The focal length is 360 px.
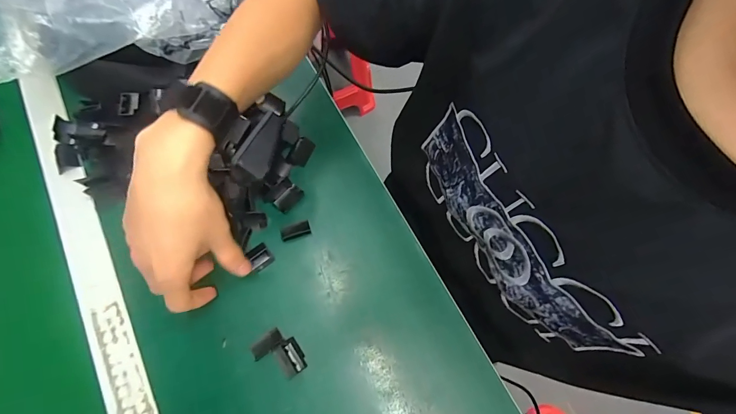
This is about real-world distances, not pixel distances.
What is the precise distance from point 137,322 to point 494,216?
35.6cm

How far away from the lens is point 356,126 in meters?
1.325

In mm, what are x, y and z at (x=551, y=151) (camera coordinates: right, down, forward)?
(110, -33, 214)

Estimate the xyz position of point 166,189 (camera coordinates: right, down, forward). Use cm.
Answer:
(-14.9, -1.3, 26.4)

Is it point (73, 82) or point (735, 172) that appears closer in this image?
point (735, 172)

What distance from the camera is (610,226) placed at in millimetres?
199

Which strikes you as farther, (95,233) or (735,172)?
(95,233)

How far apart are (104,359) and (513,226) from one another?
0.396m

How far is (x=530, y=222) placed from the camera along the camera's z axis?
9.75 inches

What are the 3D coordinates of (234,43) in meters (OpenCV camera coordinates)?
(-0.111, -0.137, 0.297)

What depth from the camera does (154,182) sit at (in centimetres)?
26.2

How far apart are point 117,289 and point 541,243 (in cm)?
40.1

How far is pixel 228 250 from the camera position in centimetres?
32.4

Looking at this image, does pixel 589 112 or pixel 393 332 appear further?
pixel 393 332

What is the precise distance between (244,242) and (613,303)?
0.329 metres

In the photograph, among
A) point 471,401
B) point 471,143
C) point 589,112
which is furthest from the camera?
point 471,401

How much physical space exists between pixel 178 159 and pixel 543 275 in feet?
0.916

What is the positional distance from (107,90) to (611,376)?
586mm

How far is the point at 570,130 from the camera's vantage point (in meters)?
0.199

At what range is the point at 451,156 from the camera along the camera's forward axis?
0.302 metres

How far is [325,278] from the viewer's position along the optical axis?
1.253ft

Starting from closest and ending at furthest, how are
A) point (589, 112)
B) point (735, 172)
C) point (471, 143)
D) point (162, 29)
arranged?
point (735, 172)
point (589, 112)
point (471, 143)
point (162, 29)

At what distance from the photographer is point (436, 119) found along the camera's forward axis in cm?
31.2
